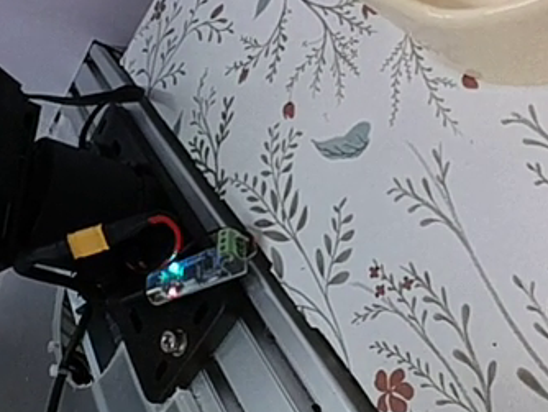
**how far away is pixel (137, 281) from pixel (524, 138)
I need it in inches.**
7.4

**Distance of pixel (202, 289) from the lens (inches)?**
8.8

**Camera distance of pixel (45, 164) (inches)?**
9.5

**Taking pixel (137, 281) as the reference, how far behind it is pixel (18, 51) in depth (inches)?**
6.1

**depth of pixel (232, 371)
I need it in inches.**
8.5

